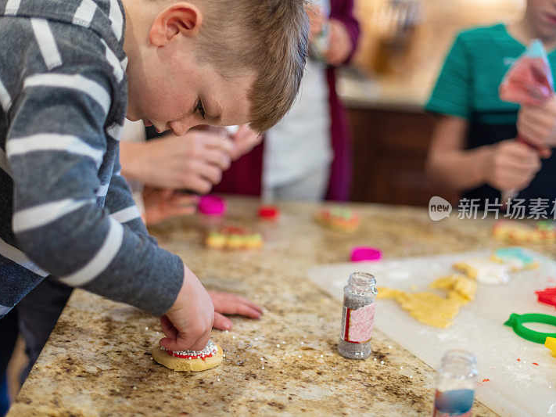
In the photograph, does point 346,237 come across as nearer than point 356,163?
Yes

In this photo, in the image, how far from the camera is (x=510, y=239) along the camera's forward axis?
1.37 meters

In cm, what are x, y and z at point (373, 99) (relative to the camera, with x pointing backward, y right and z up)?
(-286, 48, 55)

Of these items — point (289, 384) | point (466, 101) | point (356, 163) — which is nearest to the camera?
point (289, 384)

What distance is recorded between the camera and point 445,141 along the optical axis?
1.55m

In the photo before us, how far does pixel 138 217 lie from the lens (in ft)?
2.65

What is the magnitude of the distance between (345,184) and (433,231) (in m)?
0.56

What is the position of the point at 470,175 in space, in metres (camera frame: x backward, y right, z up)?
(-1.36, 0.46, 0.08)

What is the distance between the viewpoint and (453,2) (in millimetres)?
3308

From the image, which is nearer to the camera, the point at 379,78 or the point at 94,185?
the point at 94,185

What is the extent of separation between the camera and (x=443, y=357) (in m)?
0.62

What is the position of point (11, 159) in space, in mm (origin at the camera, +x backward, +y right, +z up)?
(-554, -257, 47)

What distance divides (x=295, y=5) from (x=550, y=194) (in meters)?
0.74

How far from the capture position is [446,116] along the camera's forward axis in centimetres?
155

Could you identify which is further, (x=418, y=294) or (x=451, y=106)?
(x=451, y=106)

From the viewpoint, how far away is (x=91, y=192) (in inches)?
22.7

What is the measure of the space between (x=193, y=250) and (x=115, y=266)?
57cm

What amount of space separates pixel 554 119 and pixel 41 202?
917 mm

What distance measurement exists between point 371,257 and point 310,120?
0.76m

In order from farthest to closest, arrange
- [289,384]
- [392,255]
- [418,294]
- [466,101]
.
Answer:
1. [466,101]
2. [392,255]
3. [418,294]
4. [289,384]

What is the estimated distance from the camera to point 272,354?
0.77 m

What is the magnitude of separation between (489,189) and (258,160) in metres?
0.69

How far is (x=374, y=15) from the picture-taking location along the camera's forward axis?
10.9 feet
